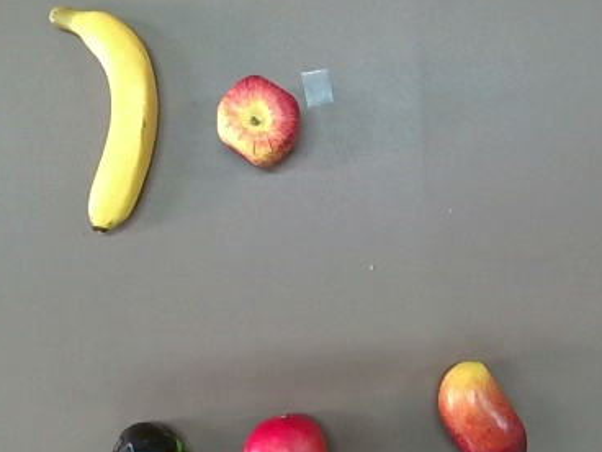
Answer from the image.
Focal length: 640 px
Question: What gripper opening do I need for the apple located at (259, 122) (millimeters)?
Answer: Approx. 68 millimeters.

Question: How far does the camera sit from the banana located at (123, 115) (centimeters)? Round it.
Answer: Approx. 53 centimeters.

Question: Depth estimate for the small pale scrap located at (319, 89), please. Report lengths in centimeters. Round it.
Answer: Approx. 56 centimeters.

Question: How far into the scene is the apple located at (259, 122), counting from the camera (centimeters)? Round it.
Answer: Approx. 52 centimeters.

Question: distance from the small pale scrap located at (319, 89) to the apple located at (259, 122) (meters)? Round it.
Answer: Approx. 0.08 meters.

